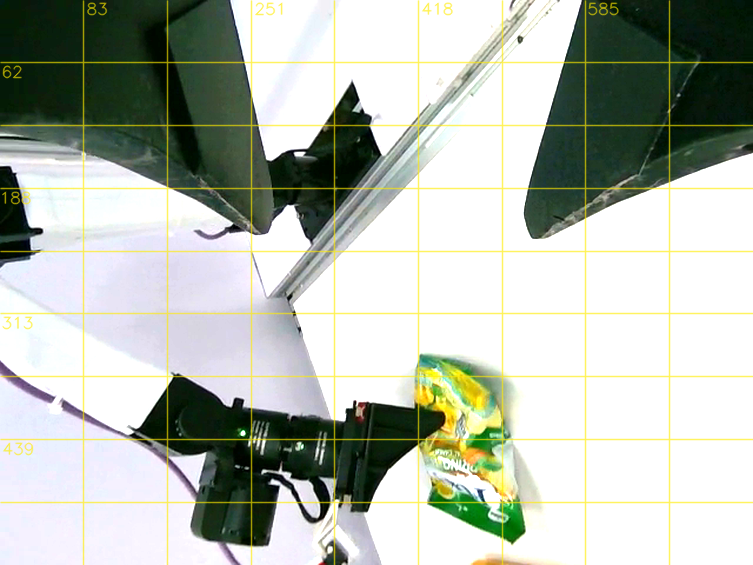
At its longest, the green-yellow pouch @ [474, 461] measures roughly six inches.
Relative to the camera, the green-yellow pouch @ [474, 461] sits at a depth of seventeen inches.
